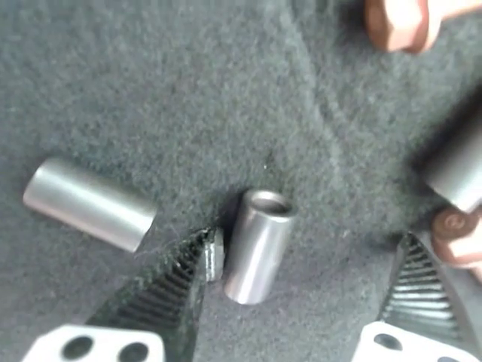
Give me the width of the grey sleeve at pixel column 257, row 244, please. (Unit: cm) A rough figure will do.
2 cm
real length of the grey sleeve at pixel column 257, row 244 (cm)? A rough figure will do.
4 cm
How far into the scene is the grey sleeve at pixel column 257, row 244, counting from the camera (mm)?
115 mm
